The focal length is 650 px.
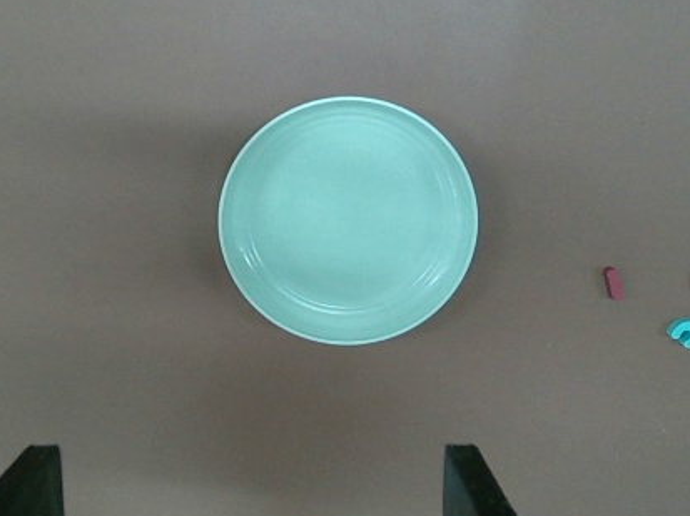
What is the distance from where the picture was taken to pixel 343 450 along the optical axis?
592mm

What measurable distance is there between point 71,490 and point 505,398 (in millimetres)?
406

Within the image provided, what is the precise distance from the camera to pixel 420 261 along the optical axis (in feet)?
1.729

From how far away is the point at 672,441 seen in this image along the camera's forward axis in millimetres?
599

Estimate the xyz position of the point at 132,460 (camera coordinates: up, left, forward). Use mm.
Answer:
(-185, 195, 590)

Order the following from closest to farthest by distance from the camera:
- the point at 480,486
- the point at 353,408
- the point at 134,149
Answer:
the point at 480,486 < the point at 134,149 < the point at 353,408

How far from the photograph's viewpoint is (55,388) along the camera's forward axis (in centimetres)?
56.4

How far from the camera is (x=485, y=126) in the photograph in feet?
1.644

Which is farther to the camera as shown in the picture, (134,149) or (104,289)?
(104,289)

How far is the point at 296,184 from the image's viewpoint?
1.649ft

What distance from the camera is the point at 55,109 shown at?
48.3 centimetres

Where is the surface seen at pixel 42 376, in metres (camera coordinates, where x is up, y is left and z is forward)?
(-0.105, 0.267, 0.559)

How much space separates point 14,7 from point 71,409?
0.345 metres

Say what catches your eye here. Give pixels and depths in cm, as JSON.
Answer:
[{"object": "green plate", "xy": [350, 221], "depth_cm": 51.5}]

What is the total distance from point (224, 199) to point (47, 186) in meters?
0.151

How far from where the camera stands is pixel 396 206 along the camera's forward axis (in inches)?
20.17

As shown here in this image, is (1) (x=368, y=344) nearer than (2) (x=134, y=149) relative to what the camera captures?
No

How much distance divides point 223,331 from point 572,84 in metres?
0.341
